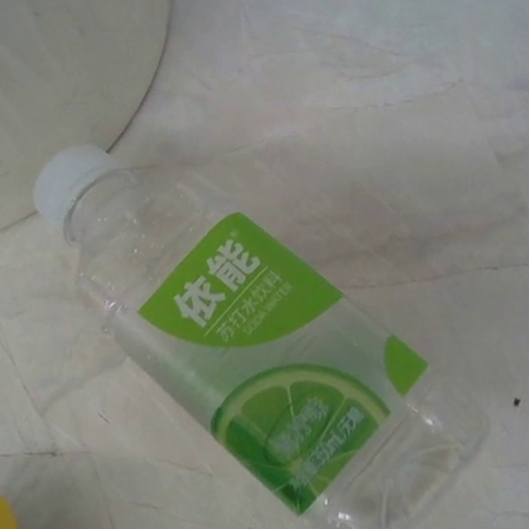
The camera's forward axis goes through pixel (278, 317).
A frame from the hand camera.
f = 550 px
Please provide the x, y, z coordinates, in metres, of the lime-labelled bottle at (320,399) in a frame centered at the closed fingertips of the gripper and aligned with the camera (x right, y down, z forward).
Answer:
(0.010, -0.013, 0.051)
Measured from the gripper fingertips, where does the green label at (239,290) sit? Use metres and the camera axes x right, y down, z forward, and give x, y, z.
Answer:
(-0.012, -0.042, 0.059)
